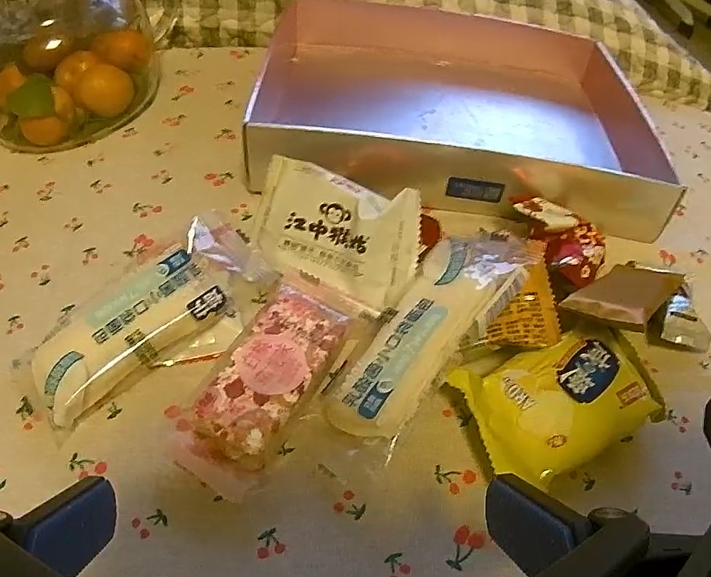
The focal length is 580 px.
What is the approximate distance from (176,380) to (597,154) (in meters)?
0.319

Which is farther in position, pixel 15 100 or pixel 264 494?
pixel 15 100

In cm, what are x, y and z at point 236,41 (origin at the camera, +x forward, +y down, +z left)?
(44.3, -20.8, 9.4)

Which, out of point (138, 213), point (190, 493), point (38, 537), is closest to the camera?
point (38, 537)

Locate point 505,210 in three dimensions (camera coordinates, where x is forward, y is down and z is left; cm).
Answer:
(31.7, -4.5, -8.5)

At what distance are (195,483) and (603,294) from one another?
0.193m

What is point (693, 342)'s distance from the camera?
10.37 inches

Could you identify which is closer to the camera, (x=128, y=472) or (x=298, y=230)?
(x=128, y=472)

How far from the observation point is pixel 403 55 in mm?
442

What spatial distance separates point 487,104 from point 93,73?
28.0 centimetres

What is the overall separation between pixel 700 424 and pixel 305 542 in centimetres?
19.8

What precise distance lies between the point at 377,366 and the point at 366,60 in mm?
295

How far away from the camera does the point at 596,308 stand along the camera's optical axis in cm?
22.9

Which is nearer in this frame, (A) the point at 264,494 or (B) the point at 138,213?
(A) the point at 264,494

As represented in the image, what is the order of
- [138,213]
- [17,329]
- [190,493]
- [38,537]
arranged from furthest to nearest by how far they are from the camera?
[138,213], [17,329], [190,493], [38,537]

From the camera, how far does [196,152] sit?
0.347m

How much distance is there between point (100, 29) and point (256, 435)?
305 mm

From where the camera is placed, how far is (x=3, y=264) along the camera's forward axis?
0.913 feet

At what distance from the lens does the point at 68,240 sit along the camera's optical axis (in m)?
0.294

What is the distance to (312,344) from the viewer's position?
0.231 meters

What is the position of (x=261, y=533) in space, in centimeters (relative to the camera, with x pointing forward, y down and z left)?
(20.0, 9.2, 3.4)

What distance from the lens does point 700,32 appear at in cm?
162.3

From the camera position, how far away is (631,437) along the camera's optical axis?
0.771 ft
